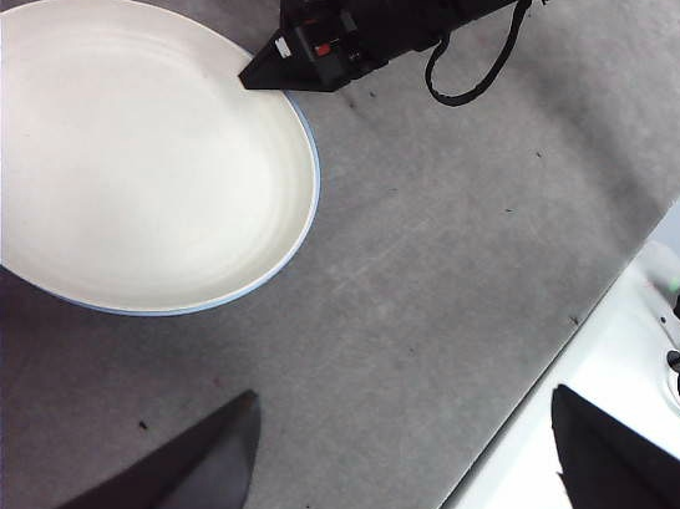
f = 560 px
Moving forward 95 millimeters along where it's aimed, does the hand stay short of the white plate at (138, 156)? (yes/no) Yes.
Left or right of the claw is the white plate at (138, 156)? left
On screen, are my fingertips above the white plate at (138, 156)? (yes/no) No.
